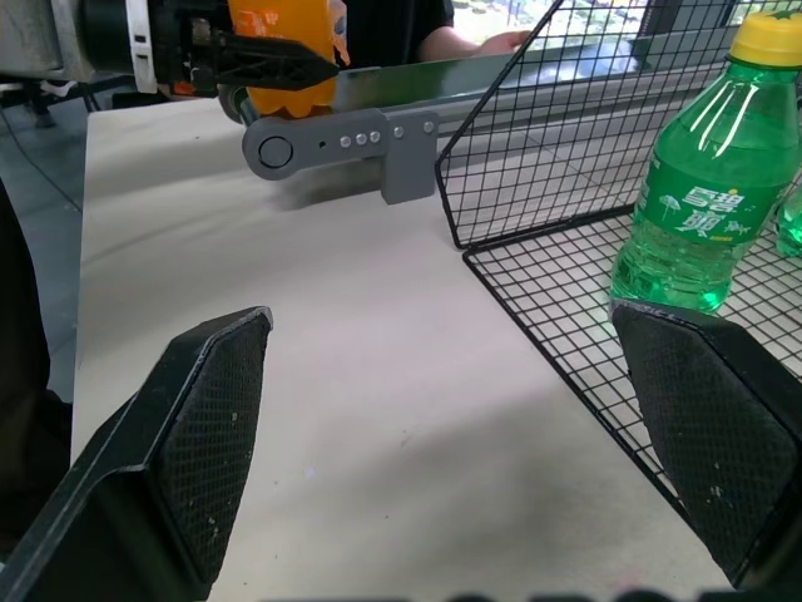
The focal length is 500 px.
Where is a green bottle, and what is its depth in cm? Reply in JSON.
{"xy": [691, 190], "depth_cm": 22.8}
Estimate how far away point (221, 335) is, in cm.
7.9
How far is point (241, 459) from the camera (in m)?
0.083
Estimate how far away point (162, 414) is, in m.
0.062
